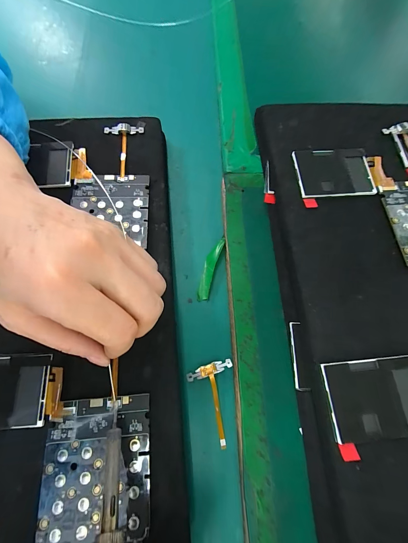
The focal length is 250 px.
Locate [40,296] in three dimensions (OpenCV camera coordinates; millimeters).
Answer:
(-70, 11, 105)

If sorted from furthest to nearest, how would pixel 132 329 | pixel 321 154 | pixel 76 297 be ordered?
pixel 321 154 → pixel 132 329 → pixel 76 297

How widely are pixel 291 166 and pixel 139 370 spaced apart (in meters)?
0.195

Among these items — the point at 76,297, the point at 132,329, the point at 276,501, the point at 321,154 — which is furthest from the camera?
the point at 321,154

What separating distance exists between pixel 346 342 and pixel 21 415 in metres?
0.213

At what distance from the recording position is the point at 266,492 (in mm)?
152

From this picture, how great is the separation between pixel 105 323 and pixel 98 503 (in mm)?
110

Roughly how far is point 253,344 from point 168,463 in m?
0.093

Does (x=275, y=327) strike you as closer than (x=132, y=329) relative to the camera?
No

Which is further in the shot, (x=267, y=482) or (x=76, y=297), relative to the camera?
(x=267, y=482)

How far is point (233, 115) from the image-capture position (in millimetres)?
250

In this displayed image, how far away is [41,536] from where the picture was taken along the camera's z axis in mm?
134

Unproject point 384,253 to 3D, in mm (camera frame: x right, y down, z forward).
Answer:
(134, -14, 182)

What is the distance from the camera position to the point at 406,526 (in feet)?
0.430

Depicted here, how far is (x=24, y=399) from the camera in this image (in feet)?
0.512

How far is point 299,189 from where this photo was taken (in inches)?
7.67

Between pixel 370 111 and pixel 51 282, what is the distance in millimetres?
294

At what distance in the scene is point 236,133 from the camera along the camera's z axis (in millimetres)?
242

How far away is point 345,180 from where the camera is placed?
19.6 cm

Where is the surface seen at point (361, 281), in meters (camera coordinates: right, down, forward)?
(0.112, 0.007, 0.175)

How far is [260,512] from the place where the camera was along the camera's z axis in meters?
0.148

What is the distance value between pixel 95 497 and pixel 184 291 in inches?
5.52
